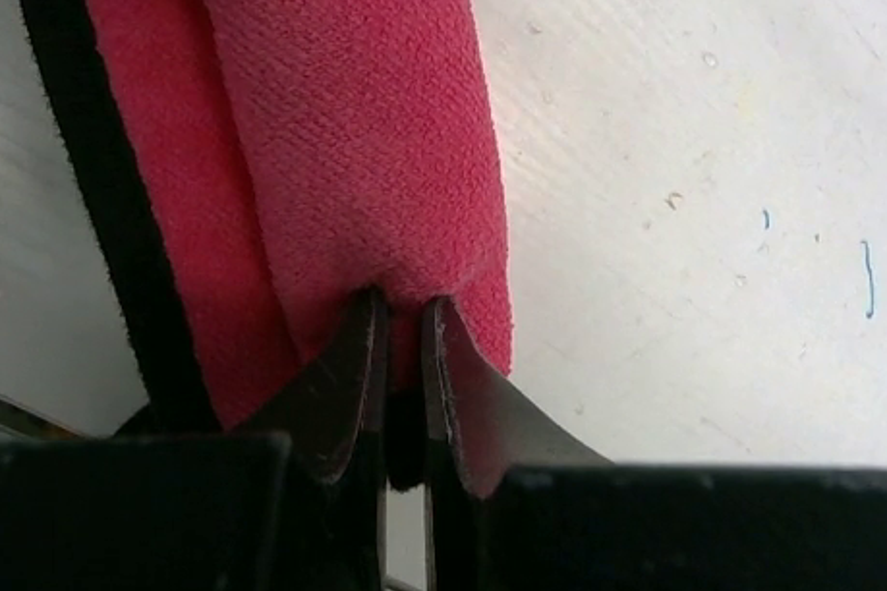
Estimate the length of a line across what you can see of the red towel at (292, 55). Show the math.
Real span ≈ 6.1 cm
Endpoints: (112, 90), (473, 21)
Span in the image = √((473 − 112)² + (90 − 21)²) = 368 px
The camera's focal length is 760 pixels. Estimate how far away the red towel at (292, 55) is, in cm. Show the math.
Depth = focal length × real span / span in the image = 760 × 6.1 / 368 = 12.6 cm
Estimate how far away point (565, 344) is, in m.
0.186
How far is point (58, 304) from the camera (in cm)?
14.5
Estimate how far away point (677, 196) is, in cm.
19.0
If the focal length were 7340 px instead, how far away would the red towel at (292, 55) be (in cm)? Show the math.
Depth = focal length × real span / span in the image = 7340 × 6.1 / 368 = 121.7 cm
